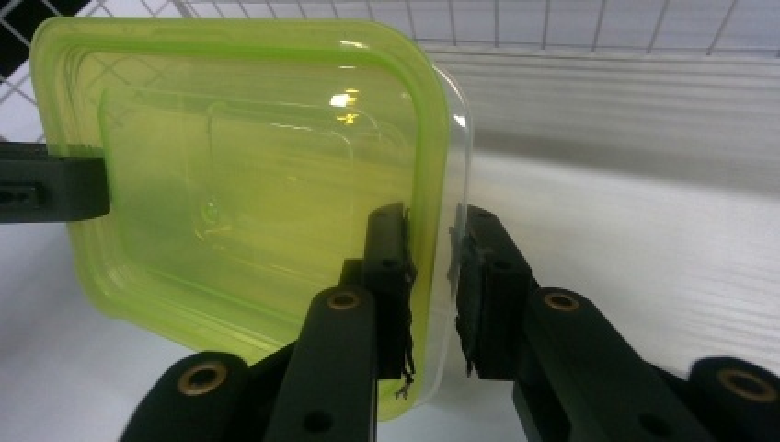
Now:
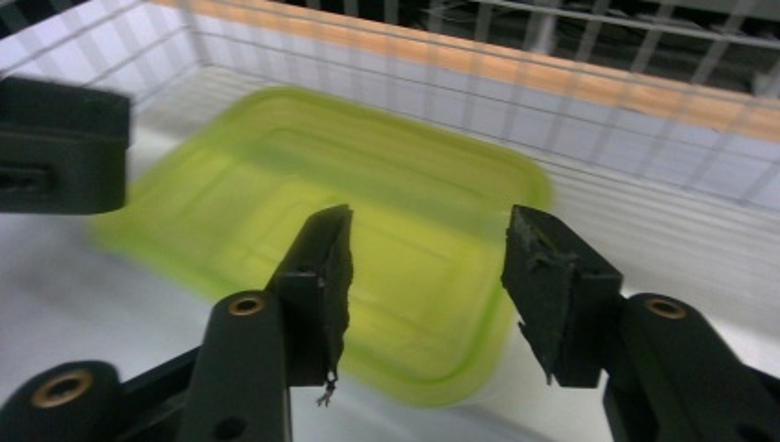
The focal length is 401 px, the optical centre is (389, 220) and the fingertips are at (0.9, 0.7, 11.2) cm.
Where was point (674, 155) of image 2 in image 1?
[692, 15]
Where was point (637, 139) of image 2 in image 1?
[646, 5]
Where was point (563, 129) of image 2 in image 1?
[557, 14]
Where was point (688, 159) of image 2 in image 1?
[711, 15]
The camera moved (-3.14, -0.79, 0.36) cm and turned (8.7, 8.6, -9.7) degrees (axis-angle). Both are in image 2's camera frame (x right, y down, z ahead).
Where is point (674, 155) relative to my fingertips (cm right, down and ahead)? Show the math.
Same point in image 1: (692, 15)
Lens distortion: small
With the camera's turn undone = (692, 15) rotated by (-8.7, -8.6, 9.7) degrees = (615, 142)
Shift in x = 615 - 674 = -59 px
Pixels from centre = 615 - 389 = 226 px
Depth = (focal length * move right - pixels from centre * move ahead) / shift = (401 * (-3.14) - 226 * 0.36) / (-59) = (-1259.14 - 81.36) / (-59) = -1340.5 / (-59) = 22.7 cm
Right of the camera ~ 16.3 cm
Down from the camera ~ -3.7 cm
Offset = (right, down, depth) - fingertips = (16.3, -3.7, 22.7) - (0.9, 0.7, 11.2) = (15.4, -4.4, 11.5) cm
Would closing now pinch that exact spot? no
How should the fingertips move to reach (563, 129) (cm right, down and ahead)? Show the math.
Same point in image 1: (557, 14)
Lens distortion: small
With the camera's turn undone = (557, 14) rotated by (-8.7, -8.6, 9.7) degrees = (506, 117)
Shift in x = 506 - 563 = -57 px
Pixels from centre = 506 - 389 = 117 px
Depth = (focal length * move right - pixels from centre * move ahead) / shift = (401 * (-3.14) - 117 * 0.36) / (-57) = (-1259.14 - 42.12) / (-57) = -1301.26 / (-57) = 22.8 cm
Right of the camera = (x - centre x) * depth / focal length = (563 - 389) * 22.8 / 401 = 9.9 cm
Down from the camera = (y - centre y) * depth / focal length = (129 - 220) * 22.8 / 401 = -5.2 cm
Offset = (right, down, depth) - fingertips = (9.9, -5.2, 22.8) - (0.9, 0.7, 11.2) = (9.0, -5.9, 11.6) cm
Would closing now pinch that exact spot? no
